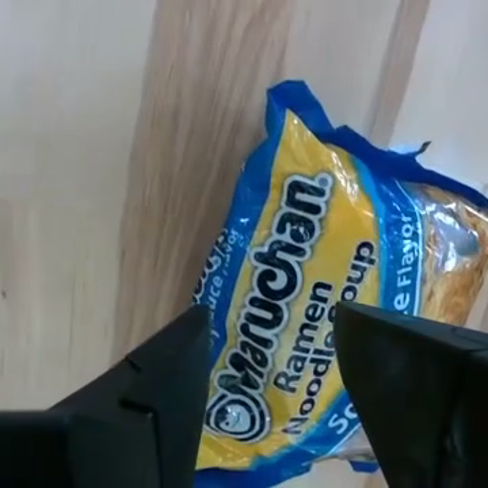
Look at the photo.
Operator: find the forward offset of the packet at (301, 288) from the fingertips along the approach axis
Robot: 2.8 cm
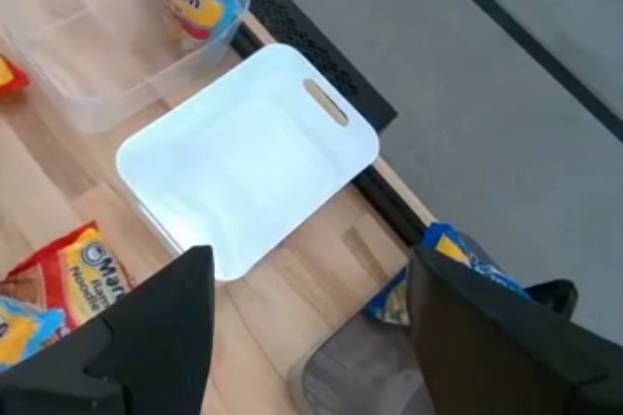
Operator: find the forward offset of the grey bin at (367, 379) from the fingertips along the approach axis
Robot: 29.2 cm
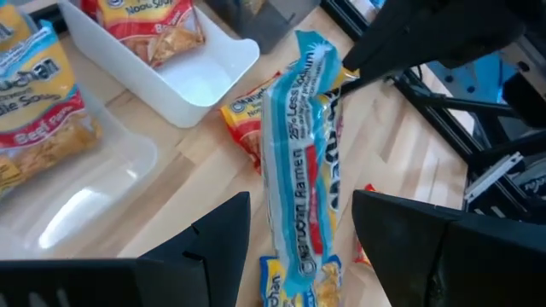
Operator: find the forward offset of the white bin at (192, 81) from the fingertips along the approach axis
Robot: 30.3 cm
